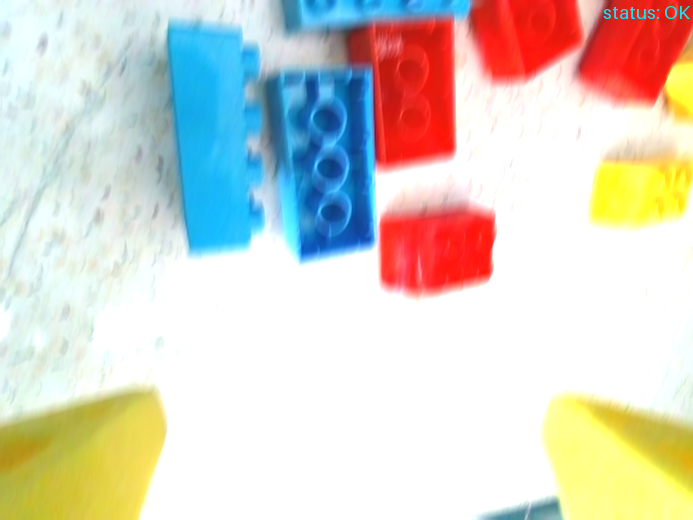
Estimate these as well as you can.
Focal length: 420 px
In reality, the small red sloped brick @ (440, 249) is two inches wide.
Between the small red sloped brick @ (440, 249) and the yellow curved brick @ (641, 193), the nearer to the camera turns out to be the small red sloped brick.
